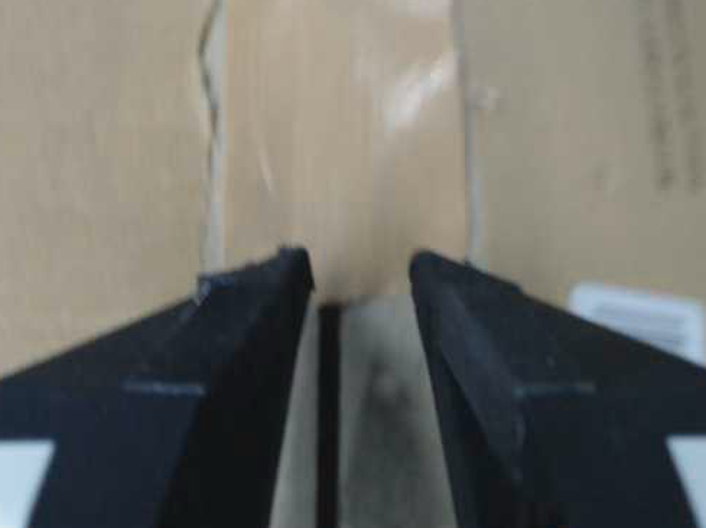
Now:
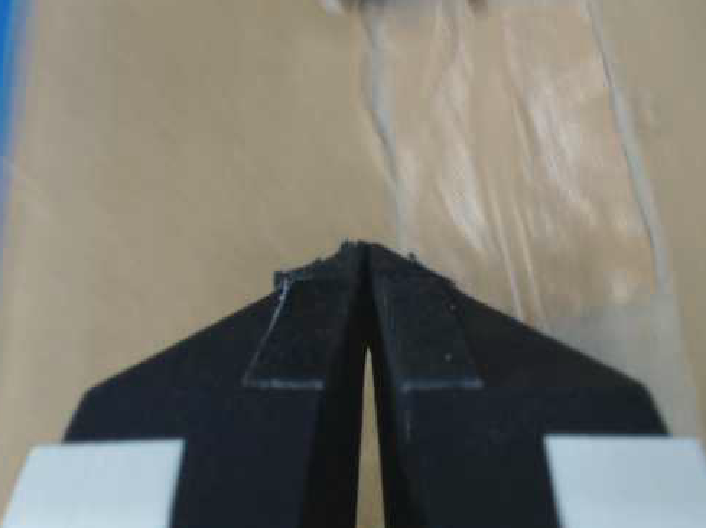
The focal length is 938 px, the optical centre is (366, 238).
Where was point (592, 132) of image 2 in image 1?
[429, 112]
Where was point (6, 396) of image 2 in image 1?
out of view
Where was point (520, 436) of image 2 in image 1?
on the gripper
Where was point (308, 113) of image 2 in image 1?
[137, 60]
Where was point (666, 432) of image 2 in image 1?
on the gripper
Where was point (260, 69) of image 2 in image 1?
[93, 7]
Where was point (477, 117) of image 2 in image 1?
[313, 84]
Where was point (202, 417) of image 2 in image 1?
on the gripper
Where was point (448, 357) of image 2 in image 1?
on the gripper
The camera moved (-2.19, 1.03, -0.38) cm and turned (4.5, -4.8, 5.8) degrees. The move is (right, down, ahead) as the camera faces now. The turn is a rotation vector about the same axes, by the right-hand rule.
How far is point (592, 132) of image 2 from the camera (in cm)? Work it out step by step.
In image 1: (429, 112)
Lens distortion: small
With the camera's turn undone = (429, 112) rotated by (-4.5, 4.8, -5.8) degrees = (498, 176)
Parallax in x = 498 - 592 = -94 px
Pixels from centre = 498 - 366 = 132 px
Depth = (focal length × move right - pixels from centre × move ahead) / parallax = (938 × (-2.19) - 132 × (-0.38)) / (-94) = (-2054.22 - (-50.16)) / (-94) = -2004.06 / (-94) = 21.3 cm
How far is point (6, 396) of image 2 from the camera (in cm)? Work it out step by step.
In image 1: out of view, so can't triangulate
Depth ≈ 18.7 cm
